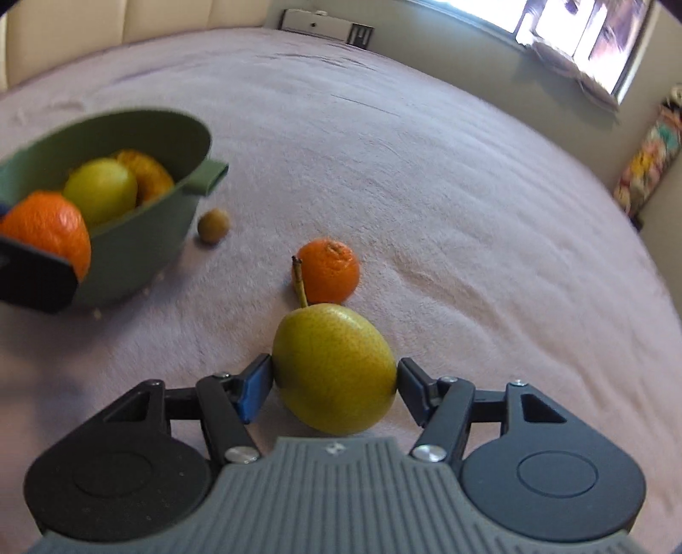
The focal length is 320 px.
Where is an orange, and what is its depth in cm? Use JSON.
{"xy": [330, 266], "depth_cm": 20.2}
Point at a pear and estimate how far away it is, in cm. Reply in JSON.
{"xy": [335, 366], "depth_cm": 11.8}
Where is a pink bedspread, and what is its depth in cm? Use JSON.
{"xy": [503, 266], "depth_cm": 30.9}
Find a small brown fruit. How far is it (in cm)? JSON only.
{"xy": [214, 226], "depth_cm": 22.7}
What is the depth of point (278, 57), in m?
0.737
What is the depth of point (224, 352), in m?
0.183
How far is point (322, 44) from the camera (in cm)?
109.3
